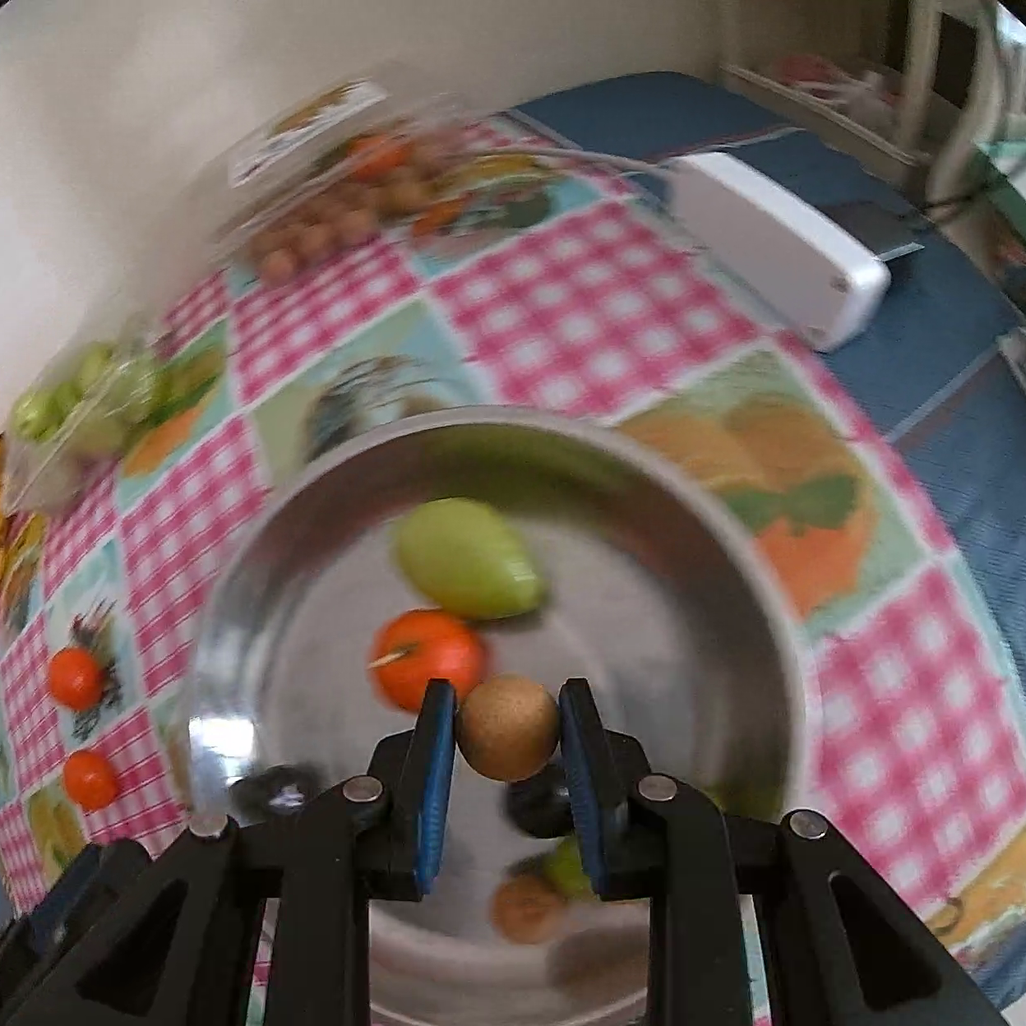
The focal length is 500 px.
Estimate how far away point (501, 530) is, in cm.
16.3
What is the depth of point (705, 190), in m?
0.175
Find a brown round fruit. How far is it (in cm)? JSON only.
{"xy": [506, 728], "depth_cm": 10.8}
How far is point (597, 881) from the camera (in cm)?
6.6
